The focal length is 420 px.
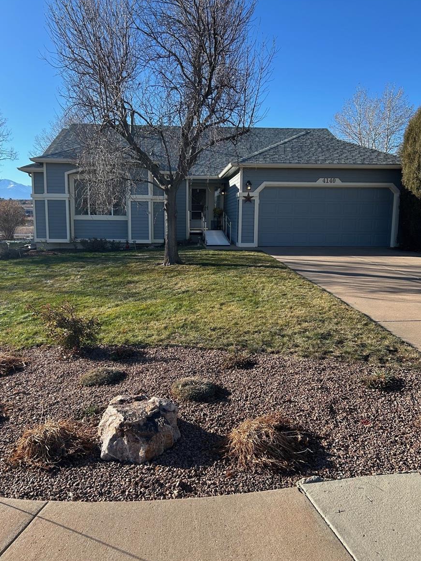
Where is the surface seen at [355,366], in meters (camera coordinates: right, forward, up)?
(1.59, 4.54, -0.94)

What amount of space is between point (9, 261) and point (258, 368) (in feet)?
37.5

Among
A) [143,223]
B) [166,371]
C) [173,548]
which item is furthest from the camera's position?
[143,223]

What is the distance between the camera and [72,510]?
2.45 metres

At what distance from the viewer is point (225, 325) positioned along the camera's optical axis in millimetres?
6046

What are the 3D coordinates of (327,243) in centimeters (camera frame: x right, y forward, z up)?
(452, 1608, 142)

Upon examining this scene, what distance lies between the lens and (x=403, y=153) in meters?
14.8

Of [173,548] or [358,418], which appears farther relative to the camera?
[358,418]

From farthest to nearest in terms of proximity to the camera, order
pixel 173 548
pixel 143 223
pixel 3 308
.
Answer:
pixel 143 223 > pixel 3 308 > pixel 173 548

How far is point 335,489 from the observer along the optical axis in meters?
2.61

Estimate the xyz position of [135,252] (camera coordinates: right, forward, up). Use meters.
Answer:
(-2.64, 14.75, 0.99)

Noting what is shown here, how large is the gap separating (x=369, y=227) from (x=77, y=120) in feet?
36.7

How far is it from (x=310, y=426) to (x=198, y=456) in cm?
97

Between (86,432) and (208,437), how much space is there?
96cm

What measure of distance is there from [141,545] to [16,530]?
0.73 metres

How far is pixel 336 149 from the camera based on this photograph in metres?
16.3

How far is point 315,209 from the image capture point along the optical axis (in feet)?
51.9

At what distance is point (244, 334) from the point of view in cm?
564

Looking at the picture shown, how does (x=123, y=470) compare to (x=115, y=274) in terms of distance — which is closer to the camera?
(x=123, y=470)

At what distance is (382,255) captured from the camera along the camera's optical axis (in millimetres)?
13790

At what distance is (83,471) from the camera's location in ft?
9.32

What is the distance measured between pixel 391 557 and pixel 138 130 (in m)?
10.9

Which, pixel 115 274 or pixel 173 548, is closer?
pixel 173 548
